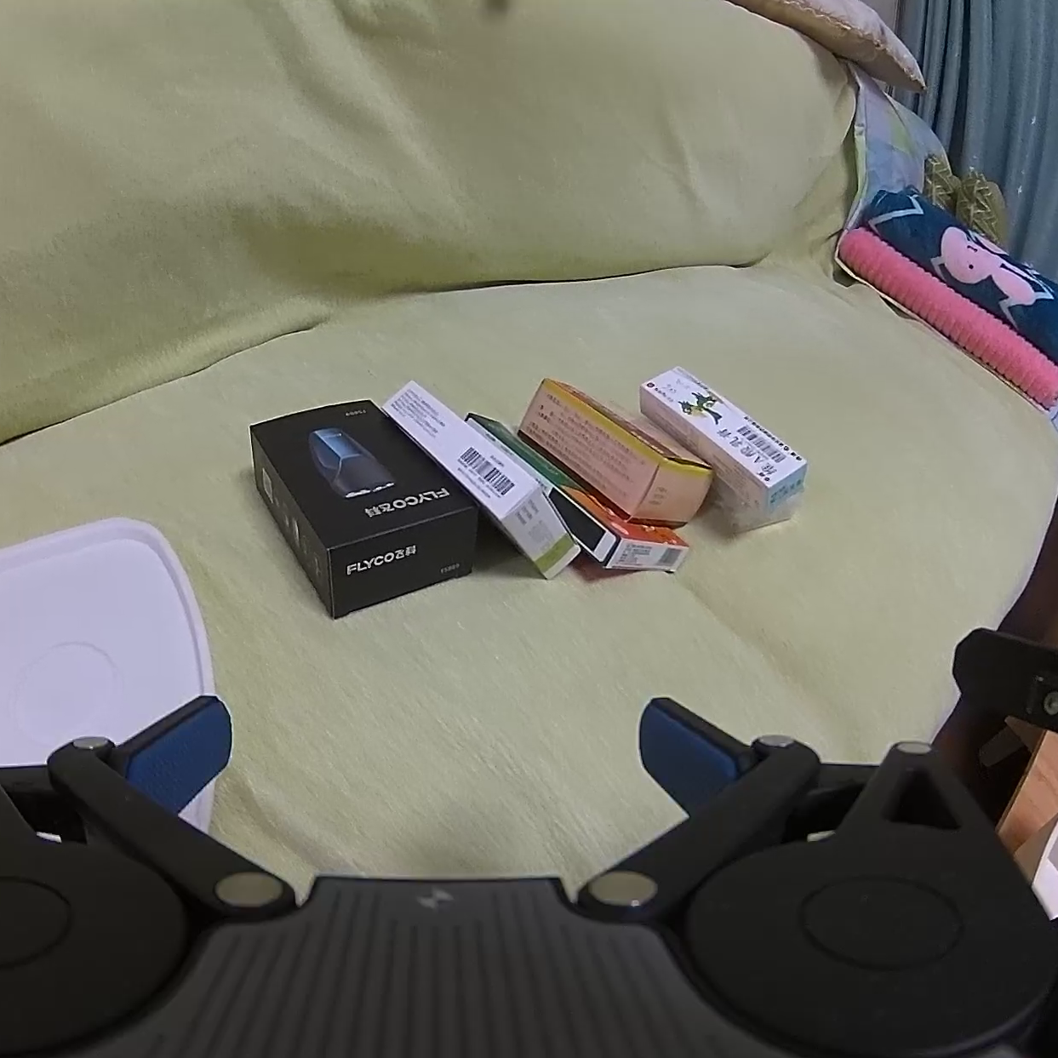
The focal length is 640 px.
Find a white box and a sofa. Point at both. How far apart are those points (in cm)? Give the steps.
White box: at (471, 476), depth ≈ 30.3 cm
Sofa: at (437, 213), depth ≈ 56.2 cm
Offset across the image ≈ 29.4 cm
Depth offset = 56.2 - 30.3 = 25.9 cm
Distance = √(offset across the image² + depth offset²) = √(29.4² + 25.9²) = 39.2 cm
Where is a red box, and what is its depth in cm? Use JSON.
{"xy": [636, 554], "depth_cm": 33.6}
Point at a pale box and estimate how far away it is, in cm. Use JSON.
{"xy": [721, 447], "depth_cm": 35.7}
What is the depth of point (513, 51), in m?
0.479
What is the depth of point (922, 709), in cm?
28.7
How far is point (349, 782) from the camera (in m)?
0.237
